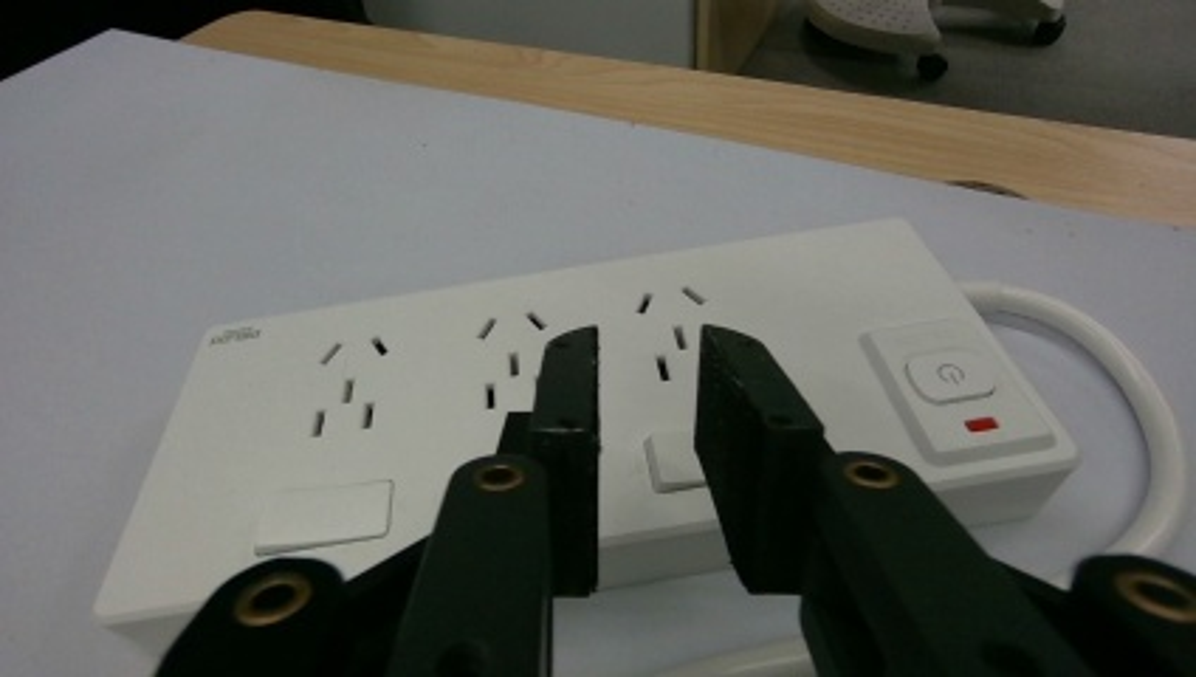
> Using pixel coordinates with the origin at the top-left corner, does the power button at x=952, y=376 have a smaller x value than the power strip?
no
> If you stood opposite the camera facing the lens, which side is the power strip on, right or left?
right
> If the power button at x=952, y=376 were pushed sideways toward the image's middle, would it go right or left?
left
